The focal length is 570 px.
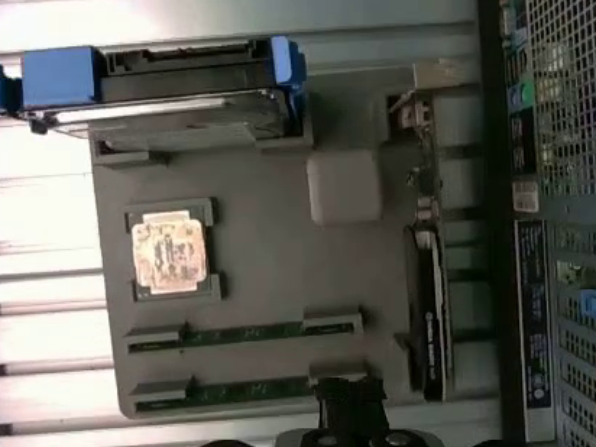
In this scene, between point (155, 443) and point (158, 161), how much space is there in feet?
0.605

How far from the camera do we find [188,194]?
35.8 centimetres

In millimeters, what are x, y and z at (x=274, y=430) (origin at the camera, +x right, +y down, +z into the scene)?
(-15, 136, 373)

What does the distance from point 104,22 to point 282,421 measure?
0.281 meters

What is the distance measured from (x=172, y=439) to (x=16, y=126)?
0.739 feet

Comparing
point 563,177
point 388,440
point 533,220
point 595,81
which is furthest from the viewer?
point 533,220

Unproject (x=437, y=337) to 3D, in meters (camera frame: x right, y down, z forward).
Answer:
(0.071, 0.058, 0.286)

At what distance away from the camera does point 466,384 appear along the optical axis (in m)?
0.369

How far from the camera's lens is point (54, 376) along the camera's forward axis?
14.76 inches

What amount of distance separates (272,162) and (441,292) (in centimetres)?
13.5

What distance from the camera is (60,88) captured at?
0.684 ft

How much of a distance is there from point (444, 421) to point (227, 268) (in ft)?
0.573

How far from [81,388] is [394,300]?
0.210m

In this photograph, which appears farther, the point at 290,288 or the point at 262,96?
the point at 290,288

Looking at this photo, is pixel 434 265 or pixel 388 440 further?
pixel 434 265

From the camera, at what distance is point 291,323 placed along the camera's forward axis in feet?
1.170

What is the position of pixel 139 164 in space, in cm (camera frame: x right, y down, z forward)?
(-9.4, -3.5, 34.4)

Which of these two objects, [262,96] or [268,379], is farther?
[268,379]

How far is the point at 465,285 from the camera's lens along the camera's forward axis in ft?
1.209

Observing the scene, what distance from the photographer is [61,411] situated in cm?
37.6

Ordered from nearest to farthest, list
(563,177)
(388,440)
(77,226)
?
(388,440)
(563,177)
(77,226)

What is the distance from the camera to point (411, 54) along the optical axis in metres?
0.363

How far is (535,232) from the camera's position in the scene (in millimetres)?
346
